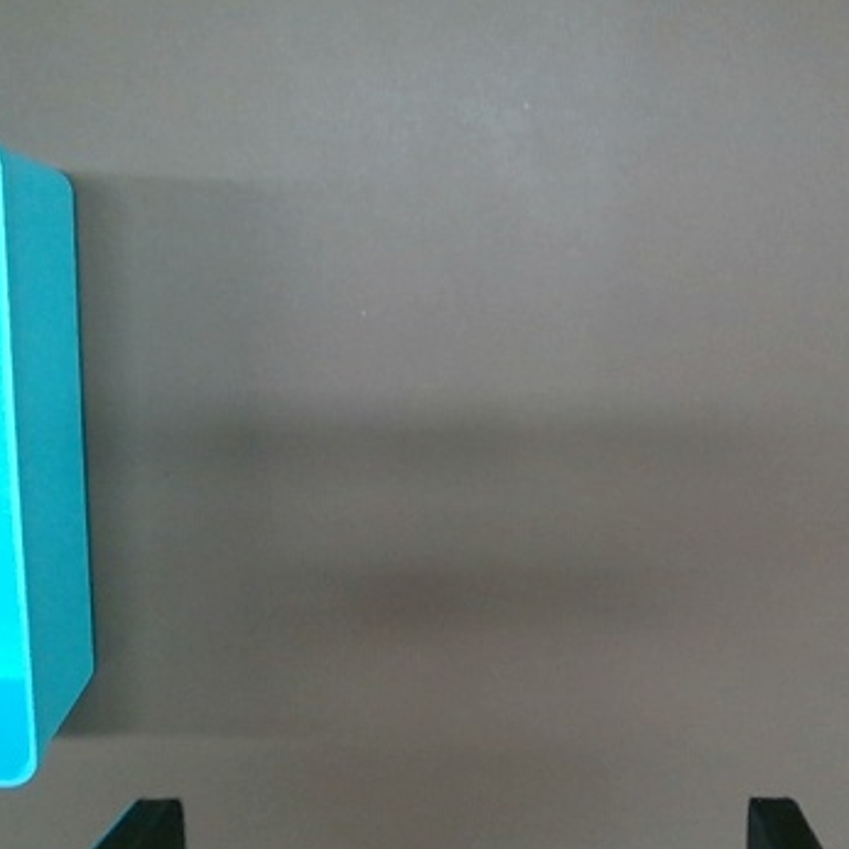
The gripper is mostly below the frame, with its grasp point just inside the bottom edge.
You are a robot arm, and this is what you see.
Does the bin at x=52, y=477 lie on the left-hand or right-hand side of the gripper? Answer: left
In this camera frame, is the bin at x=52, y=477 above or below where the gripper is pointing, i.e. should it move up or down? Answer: up
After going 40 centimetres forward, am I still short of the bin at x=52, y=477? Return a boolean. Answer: false
